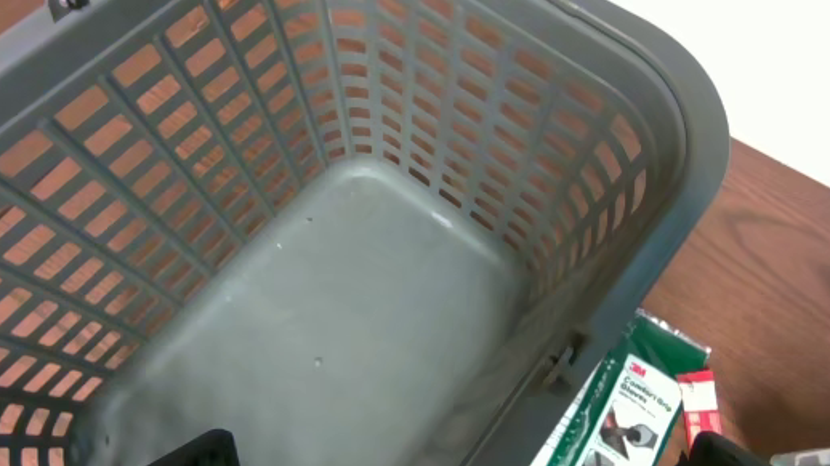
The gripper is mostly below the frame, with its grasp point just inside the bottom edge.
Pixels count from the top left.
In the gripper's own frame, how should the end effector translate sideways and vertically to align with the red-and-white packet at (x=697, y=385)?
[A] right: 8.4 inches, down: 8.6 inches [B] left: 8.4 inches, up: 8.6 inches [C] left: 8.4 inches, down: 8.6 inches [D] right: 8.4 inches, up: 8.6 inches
[A] right: 8.4 inches, down: 8.6 inches

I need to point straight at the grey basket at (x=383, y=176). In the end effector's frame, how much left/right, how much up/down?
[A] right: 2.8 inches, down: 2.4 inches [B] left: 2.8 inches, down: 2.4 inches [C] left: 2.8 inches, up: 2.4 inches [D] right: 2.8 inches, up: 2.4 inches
[B] left: 2.8 inches, down: 2.4 inches

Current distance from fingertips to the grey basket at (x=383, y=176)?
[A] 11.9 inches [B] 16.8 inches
[B] 16.8 inches

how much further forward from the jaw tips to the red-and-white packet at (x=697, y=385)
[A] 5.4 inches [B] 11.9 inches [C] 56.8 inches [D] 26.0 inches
[B] 11.9 inches

